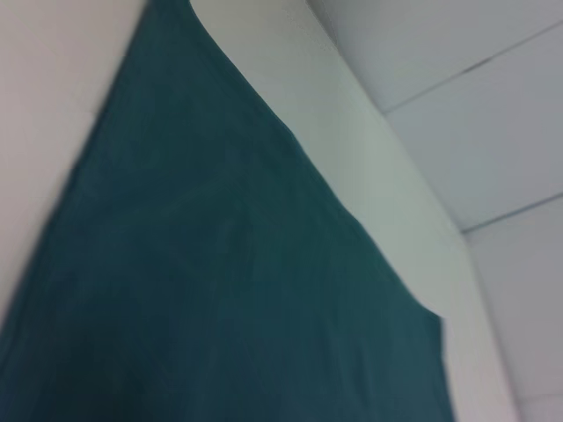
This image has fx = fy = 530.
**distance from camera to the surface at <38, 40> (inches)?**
It's 11.3 in away.

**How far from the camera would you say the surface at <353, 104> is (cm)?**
Depth: 81.3 cm.

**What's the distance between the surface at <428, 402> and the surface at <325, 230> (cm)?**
Around 21.1 cm, point to point.

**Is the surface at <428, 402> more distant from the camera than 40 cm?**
Yes

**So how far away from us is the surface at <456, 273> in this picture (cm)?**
Its depth is about 94.0 cm.

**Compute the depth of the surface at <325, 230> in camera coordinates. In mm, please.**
I'd estimate 513 mm.

